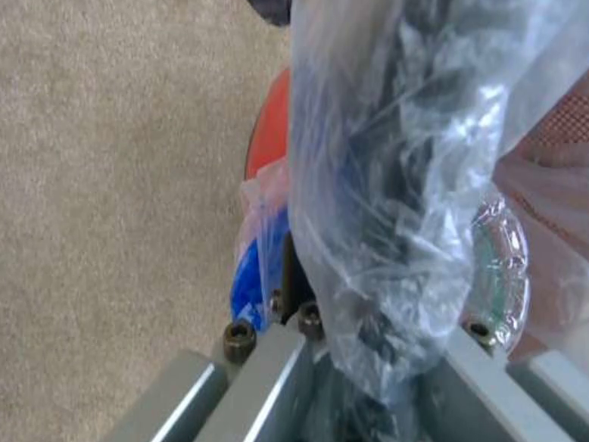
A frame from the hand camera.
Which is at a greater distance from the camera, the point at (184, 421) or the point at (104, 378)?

The point at (104, 378)

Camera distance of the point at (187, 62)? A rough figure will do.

41 cm

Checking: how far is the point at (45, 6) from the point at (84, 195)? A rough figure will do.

14 cm

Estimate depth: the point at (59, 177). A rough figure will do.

36 cm

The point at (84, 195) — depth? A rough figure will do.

36 cm

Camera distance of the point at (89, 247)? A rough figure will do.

36 cm

